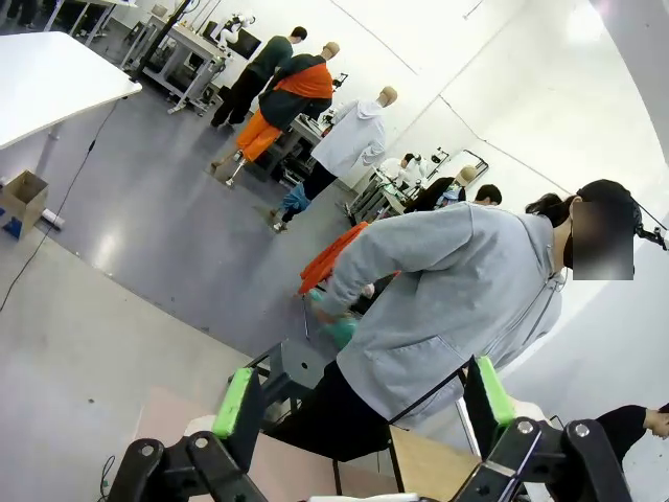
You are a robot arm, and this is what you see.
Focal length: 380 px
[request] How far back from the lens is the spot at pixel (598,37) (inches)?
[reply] I'd estimate 165.4 in.
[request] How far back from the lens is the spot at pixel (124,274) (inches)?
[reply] I'd estimate 76.1 in.
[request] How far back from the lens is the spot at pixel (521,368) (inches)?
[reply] I'd estimate 81.3 in.
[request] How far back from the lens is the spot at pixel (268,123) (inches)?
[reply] I'd estimate 138.9 in.
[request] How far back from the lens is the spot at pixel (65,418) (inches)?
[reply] I'd estimate 43.8 in.
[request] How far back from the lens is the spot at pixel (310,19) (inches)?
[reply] I'd estimate 194.1 in.
